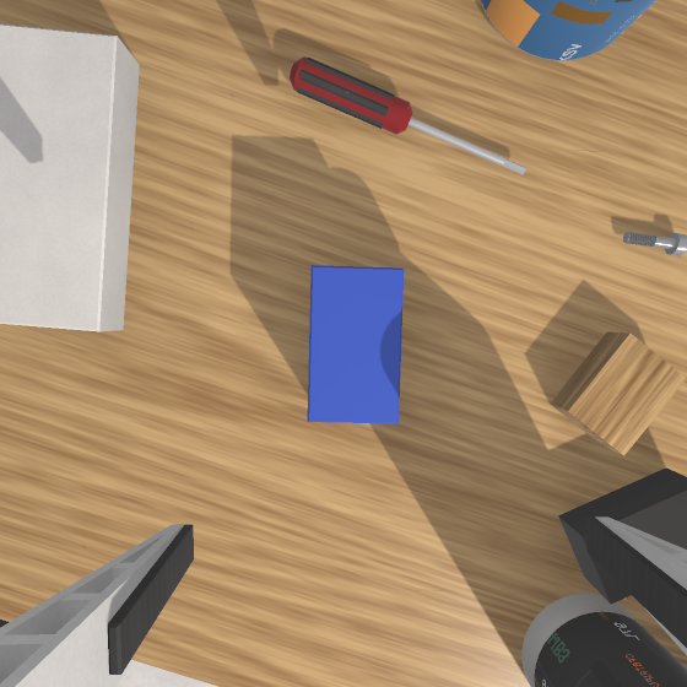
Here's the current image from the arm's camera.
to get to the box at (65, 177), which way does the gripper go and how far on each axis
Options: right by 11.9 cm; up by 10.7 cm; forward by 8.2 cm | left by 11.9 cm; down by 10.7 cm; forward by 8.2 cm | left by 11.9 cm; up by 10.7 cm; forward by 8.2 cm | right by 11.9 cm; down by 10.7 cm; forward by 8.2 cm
left by 11.9 cm; up by 10.7 cm; forward by 8.2 cm

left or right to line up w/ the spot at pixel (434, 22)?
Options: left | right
right

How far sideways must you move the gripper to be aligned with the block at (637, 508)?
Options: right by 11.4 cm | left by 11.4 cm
right by 11.4 cm

